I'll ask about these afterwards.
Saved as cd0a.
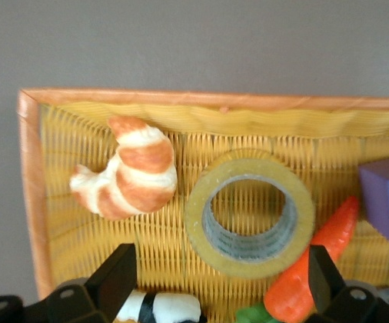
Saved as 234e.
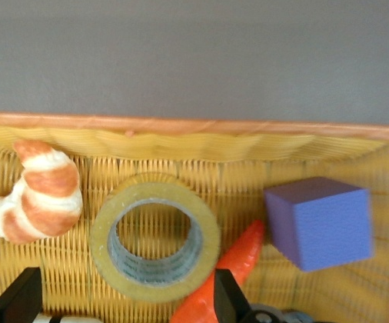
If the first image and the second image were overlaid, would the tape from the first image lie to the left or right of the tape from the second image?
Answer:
Right.
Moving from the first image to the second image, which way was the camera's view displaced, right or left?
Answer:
Right.
